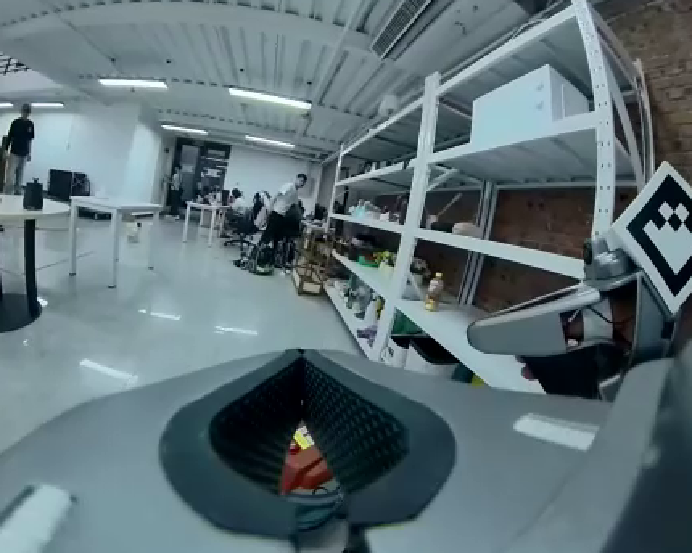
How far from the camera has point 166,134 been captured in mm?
3997

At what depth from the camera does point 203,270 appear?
2724 millimetres

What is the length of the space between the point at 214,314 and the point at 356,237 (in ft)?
6.40

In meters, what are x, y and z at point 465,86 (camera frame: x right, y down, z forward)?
(0.701, -0.993, 1.048)

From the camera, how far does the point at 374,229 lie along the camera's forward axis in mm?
3116

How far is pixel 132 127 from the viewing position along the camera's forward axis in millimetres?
3282

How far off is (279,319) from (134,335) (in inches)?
46.71

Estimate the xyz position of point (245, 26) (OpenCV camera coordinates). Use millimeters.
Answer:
(-838, -2297, 1403)

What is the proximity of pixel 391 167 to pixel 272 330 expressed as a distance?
1543 mm

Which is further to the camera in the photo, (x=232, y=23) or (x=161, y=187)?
(x=161, y=187)

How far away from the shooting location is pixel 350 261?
2369 millimetres

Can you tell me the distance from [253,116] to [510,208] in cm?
509.5

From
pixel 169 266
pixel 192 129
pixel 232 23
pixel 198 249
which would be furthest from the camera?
pixel 192 129

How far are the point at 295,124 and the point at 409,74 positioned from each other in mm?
3099

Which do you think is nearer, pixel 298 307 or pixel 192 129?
pixel 298 307

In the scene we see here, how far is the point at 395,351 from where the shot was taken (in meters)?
1.36

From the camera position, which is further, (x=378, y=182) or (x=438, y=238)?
(x=378, y=182)

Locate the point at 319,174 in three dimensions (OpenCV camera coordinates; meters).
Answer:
(-0.586, -2.421, 5.418)

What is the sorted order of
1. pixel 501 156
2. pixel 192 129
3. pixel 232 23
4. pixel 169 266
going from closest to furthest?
pixel 501 156 < pixel 232 23 < pixel 169 266 < pixel 192 129

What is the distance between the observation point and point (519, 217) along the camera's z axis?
1362 mm

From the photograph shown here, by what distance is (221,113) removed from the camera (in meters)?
4.09

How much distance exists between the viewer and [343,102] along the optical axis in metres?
3.37

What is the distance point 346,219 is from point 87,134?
6.03m
